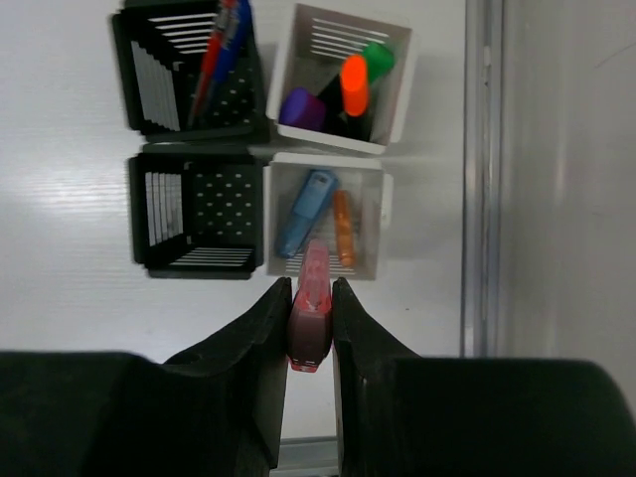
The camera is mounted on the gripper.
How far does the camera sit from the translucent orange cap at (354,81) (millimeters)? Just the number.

247

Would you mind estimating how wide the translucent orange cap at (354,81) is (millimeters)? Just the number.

18

